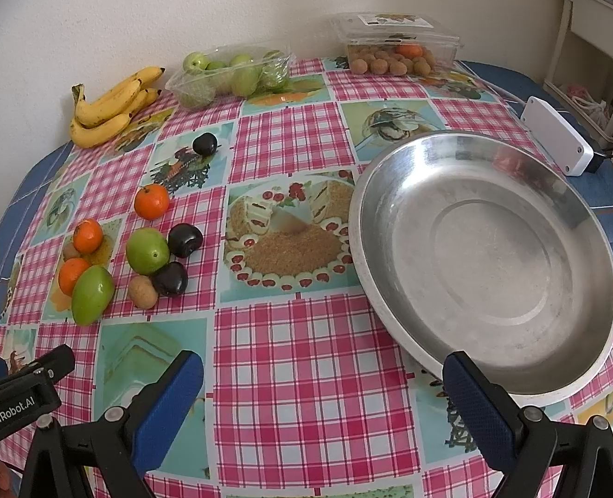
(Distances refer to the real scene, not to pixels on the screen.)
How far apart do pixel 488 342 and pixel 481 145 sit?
180 mm

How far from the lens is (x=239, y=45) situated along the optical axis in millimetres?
395

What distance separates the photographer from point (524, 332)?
0.152 meters

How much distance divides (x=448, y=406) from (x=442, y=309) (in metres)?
0.066

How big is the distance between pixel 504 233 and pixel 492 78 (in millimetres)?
391

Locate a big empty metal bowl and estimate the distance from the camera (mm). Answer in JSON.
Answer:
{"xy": [485, 250], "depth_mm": 192}

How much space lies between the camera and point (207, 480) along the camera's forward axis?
129 mm

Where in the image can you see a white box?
(559, 141)

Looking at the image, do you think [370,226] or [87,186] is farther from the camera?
[87,186]

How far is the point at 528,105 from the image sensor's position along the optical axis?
0.860ft

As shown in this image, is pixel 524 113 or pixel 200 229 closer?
pixel 200 229

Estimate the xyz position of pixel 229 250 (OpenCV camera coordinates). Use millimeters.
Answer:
(-62, 1, 225)

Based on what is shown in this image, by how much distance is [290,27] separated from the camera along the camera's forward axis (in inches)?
15.31

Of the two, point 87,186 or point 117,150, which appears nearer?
point 87,186

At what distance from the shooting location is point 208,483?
5.01 inches

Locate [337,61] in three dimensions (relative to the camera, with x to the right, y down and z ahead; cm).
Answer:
(4.9, -33.0, 41.8)

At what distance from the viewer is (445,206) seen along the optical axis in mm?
219

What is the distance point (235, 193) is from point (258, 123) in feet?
0.393

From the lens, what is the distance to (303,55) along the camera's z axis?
43.3cm
